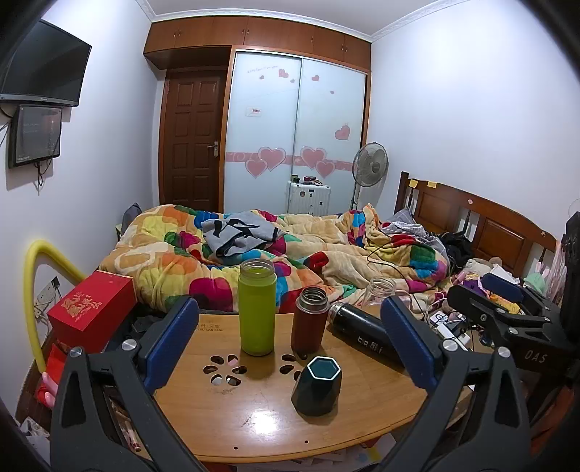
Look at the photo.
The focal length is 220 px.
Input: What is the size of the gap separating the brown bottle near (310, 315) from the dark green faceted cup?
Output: 3.3 inches.
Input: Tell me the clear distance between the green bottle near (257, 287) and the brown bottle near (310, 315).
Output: 1.4 inches.
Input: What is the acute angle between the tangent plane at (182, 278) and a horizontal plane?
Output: 34 deg.
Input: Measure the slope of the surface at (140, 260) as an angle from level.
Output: 10 deg.
